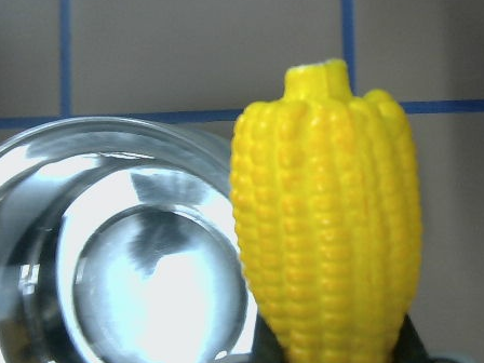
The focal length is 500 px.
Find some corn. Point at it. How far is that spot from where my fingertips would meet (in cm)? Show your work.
Where the fingertips would meet: pixel (330, 330), depth ~ 16.0 cm
Corn: pixel (325, 199), depth ~ 11.8 cm
Ahead = object depth - fingertip depth = 11.8 - 16.0 = -4.2 cm
Right of the fingertips ~ -0.4 cm
Down from the fingertips ~ -4.6 cm
Distance = sqrt(ahead**2 + right**2 + down**2) = sqrt((-4.2)**2 + (-0.4)**2 + (-4.6)**2) = 6.2 cm
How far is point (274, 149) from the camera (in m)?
0.123
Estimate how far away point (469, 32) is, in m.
0.401
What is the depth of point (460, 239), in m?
0.395
